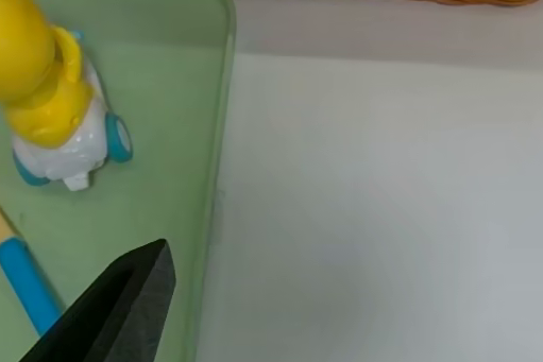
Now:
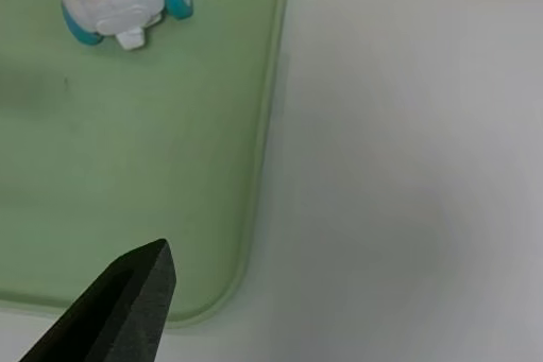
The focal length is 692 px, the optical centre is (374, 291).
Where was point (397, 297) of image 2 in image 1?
out of view
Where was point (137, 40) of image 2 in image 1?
[82, 183]
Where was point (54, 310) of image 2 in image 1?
out of view
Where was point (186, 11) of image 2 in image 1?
[126, 155]
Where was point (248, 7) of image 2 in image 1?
[183, 148]
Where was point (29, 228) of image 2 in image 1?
out of view
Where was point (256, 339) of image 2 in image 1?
out of view
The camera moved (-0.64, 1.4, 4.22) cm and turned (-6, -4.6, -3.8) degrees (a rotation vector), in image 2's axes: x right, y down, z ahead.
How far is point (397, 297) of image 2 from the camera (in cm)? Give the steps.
Same point in image 1: out of view, so can't triangulate
Depth ~ 31.5 cm
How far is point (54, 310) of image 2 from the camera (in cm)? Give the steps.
Same point in image 1: out of view, so can't triangulate
Depth ~ 33.0 cm
